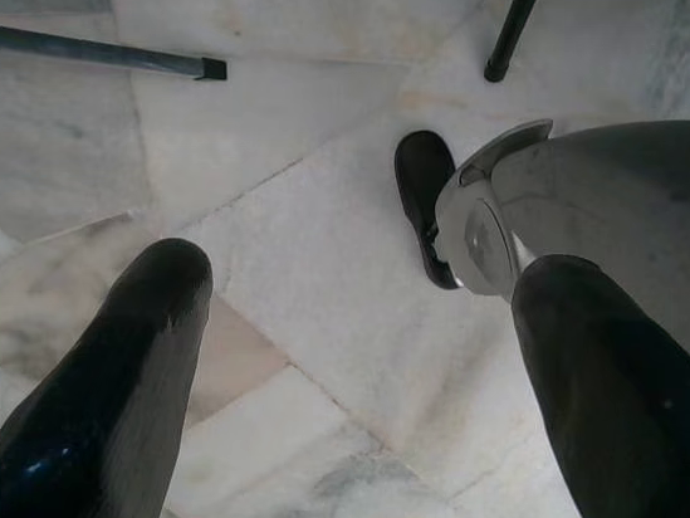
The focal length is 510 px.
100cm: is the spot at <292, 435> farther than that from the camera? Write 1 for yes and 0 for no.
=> 0
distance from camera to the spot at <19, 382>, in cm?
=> 57.9cm
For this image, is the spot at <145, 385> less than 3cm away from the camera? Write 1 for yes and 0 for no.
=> 0
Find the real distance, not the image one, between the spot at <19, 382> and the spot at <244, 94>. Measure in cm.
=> 42.9cm
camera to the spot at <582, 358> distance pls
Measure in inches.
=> 3.1in
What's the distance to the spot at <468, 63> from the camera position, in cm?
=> 53.9cm
